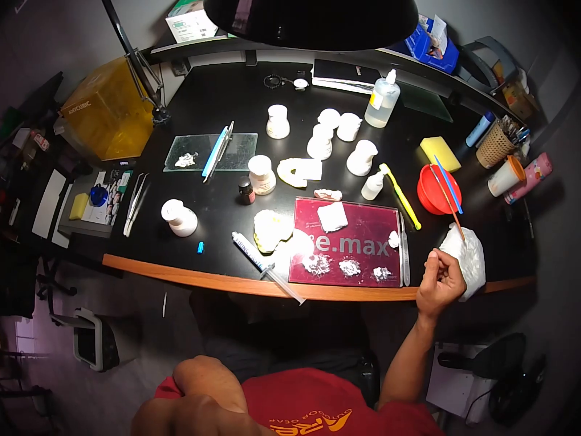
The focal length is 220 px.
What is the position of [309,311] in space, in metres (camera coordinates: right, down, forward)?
(0.053, 0.245, 0.553)

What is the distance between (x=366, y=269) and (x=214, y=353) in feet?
1.404

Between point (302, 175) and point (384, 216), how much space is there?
17.2cm

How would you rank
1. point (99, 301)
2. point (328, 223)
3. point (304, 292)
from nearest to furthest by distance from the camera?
point (304, 292)
point (328, 223)
point (99, 301)

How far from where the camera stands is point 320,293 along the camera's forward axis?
0.329m

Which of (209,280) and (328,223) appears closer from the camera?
(209,280)

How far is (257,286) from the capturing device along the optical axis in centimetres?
33.5

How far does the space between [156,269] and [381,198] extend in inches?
17.42

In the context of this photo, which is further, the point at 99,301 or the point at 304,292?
the point at 99,301

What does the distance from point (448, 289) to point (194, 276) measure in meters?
0.410

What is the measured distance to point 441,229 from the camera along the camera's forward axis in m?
0.393

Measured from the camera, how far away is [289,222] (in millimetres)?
370

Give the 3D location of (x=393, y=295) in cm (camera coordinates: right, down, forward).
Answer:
(17.6, 12.8, 33.2)

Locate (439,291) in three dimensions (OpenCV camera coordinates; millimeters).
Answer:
(235, 111, 277)

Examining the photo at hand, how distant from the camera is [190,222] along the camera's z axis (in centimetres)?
35.3

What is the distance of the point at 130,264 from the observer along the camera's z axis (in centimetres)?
31.9

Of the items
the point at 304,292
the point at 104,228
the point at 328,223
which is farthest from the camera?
the point at 104,228

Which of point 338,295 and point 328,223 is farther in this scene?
point 328,223

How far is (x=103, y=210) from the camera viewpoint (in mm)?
562

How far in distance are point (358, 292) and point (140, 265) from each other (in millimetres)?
377

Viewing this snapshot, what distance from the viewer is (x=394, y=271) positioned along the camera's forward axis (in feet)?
1.146

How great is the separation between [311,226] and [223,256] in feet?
0.512

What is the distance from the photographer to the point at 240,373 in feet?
1.458
